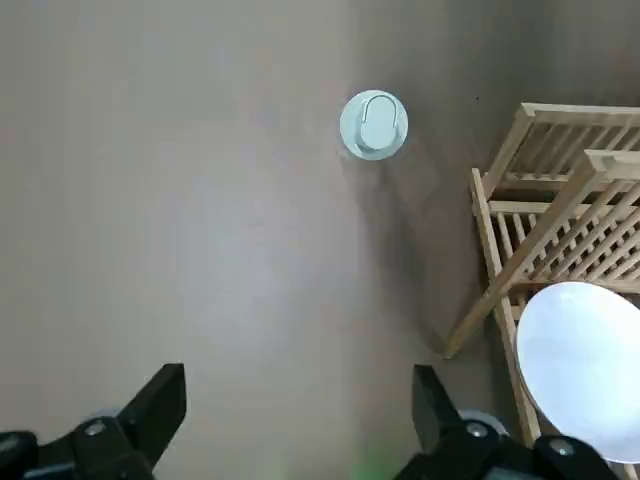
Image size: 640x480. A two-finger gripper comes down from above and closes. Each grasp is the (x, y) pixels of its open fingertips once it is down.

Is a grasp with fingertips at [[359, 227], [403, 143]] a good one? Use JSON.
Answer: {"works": false, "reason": "finger_hits_object"}

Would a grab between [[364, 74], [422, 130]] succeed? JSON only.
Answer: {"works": false, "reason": "slips"}

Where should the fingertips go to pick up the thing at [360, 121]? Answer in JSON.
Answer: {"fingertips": [[347, 86], [392, 167]]}

